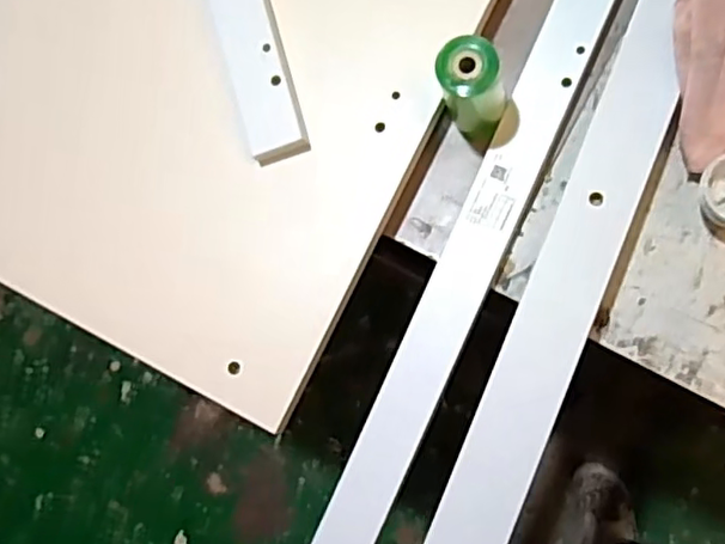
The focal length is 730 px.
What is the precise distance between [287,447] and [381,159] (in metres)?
0.860

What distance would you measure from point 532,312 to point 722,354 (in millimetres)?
158

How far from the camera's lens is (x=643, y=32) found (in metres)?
0.555

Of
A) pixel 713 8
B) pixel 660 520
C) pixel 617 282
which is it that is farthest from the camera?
pixel 660 520

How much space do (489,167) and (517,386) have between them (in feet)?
0.612

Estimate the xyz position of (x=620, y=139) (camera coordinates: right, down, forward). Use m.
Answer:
(0.204, -0.103, 0.549)

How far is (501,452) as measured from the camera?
536 millimetres

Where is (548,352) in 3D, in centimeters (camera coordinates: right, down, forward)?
(14.4, 6.2, 53.8)

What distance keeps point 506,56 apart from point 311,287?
265 mm

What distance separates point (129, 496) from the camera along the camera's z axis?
138.2 centimetres

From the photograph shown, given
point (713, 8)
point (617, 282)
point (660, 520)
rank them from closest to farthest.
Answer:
point (713, 8) < point (617, 282) < point (660, 520)

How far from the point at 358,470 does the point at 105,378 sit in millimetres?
949

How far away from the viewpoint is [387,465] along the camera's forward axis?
0.587 meters

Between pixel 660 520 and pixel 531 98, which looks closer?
pixel 531 98

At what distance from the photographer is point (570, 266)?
0.547m

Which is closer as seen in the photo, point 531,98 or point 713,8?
point 713,8

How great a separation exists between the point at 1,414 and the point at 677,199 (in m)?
1.324

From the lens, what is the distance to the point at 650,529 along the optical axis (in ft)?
3.726

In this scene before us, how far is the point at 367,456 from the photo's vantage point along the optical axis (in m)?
0.592

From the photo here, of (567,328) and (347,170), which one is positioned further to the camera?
(347,170)

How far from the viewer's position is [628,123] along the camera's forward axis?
0.549 meters

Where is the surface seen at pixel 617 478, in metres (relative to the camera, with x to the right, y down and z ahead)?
(0.426, 0.343, 1.148)

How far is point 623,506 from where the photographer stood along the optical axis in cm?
112.1
